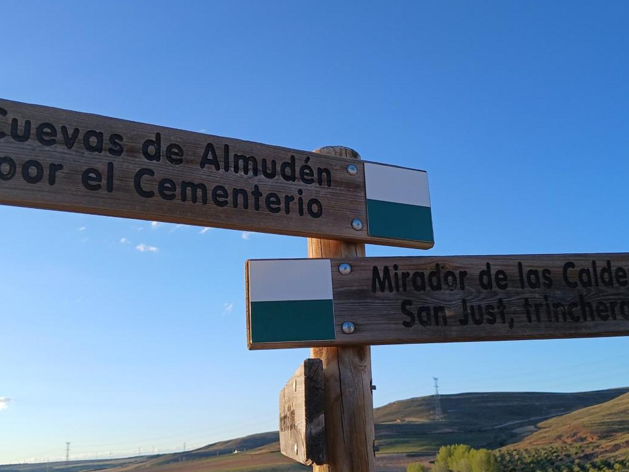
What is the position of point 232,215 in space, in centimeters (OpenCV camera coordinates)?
(-41, -10, 290)

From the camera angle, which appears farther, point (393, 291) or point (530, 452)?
point (530, 452)

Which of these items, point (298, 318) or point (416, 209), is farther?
point (416, 209)

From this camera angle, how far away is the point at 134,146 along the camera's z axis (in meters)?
2.83

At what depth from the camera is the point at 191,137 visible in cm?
296

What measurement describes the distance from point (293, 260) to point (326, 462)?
3.31 feet

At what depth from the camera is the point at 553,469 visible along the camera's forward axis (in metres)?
56.8

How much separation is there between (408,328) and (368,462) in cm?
69

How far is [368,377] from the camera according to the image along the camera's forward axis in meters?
2.94

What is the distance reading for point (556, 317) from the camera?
3.01 metres

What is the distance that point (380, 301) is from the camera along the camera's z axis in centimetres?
288

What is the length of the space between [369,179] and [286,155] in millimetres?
505

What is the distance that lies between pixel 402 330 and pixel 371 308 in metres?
0.19

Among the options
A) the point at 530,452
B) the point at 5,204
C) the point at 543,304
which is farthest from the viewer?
the point at 530,452

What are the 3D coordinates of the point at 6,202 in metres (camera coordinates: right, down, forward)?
(-1.36, -0.14, 2.55)

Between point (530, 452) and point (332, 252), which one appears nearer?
point (332, 252)

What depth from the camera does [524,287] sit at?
3.03 m

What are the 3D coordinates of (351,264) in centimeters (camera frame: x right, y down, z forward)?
(19, 15, 293)

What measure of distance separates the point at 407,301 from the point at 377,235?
0.46 metres

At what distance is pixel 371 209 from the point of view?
127 inches

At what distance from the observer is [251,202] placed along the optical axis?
2.96 meters

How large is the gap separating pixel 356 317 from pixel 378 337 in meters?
0.15

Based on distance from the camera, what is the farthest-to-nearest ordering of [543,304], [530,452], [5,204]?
[530,452] → [543,304] → [5,204]
